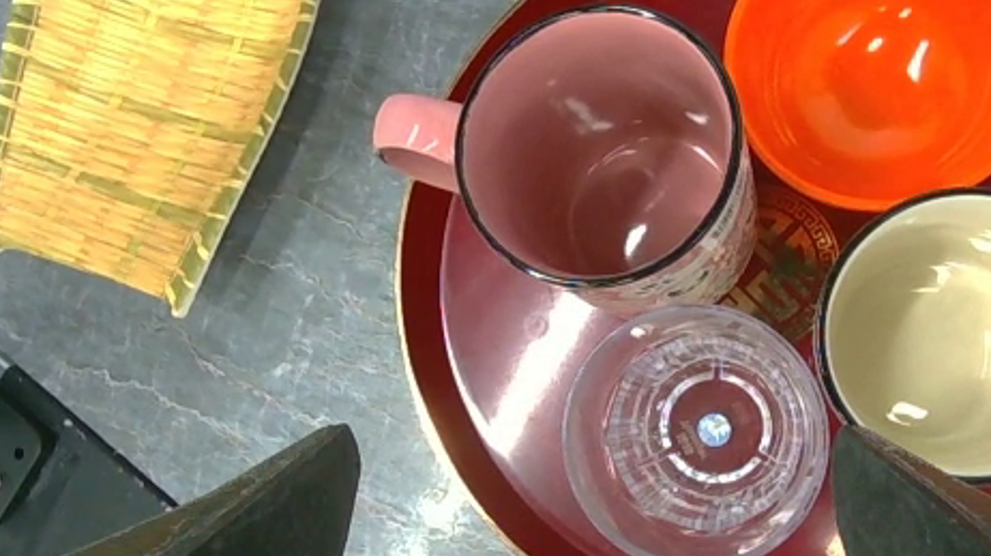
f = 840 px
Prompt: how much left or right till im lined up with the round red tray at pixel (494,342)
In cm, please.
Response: 4.5 cm to the left

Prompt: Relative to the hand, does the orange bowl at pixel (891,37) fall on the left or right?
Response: right

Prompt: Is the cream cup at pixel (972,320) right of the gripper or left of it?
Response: right

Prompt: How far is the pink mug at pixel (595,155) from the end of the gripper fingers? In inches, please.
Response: 8.3 in

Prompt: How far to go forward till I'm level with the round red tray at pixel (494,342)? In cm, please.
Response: 15.6 cm

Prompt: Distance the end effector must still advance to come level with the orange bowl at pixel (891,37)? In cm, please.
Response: 20.4 cm

